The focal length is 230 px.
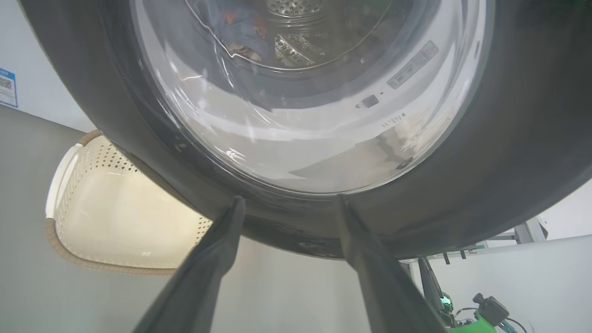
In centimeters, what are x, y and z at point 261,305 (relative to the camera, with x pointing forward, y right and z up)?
(57.1, -8.7, -36.6)

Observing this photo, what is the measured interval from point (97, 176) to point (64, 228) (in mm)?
104

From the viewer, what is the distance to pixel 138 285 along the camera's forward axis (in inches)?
16.12

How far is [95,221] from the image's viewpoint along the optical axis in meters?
0.403

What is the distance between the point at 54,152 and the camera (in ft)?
1.251

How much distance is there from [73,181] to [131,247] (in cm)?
15.9

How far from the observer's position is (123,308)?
0.380 metres

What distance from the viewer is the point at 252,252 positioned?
614 millimetres

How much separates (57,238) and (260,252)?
43.9cm

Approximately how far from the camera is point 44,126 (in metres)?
0.380

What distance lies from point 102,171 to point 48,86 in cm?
17.9

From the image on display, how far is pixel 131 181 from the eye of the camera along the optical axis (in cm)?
46.5

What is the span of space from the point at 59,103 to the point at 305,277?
2.326 ft

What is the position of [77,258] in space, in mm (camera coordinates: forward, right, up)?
(278, -282, -124)

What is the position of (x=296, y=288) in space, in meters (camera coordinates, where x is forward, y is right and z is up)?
(0.671, 0.003, -0.377)

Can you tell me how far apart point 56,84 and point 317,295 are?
0.783 m

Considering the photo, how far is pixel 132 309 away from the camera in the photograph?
15.33 inches

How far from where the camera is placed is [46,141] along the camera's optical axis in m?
0.377
